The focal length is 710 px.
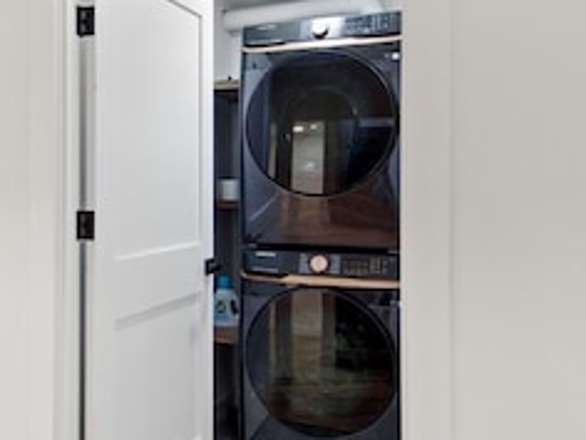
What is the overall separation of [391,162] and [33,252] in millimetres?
1395

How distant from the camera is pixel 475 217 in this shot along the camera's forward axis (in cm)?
154

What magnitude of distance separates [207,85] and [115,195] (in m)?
0.80

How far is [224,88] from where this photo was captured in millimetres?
3252

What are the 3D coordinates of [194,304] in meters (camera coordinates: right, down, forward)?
(-0.37, 0.30, 2.61)

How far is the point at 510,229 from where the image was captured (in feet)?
5.02

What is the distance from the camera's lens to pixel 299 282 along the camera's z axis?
281 centimetres

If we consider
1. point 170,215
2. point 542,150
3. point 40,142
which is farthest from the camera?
point 170,215

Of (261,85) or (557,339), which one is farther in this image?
(261,85)

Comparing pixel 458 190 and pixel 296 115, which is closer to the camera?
pixel 458 190

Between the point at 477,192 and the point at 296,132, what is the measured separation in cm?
135

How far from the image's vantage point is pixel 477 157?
5.04 ft

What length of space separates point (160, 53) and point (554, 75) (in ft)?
4.06

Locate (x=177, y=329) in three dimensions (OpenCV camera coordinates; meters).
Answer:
(-0.41, 0.37, 2.47)

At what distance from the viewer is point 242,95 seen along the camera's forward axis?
288cm

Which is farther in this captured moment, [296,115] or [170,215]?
[296,115]

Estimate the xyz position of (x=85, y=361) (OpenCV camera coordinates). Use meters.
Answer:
(-0.59, 0.40, 1.97)

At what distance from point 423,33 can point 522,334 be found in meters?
0.63

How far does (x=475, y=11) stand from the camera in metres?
1.52

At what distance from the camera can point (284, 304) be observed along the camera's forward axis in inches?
112

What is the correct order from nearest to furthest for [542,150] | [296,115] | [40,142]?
[542,150], [40,142], [296,115]

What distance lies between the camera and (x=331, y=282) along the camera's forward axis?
2770mm

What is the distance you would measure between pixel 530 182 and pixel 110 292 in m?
1.12
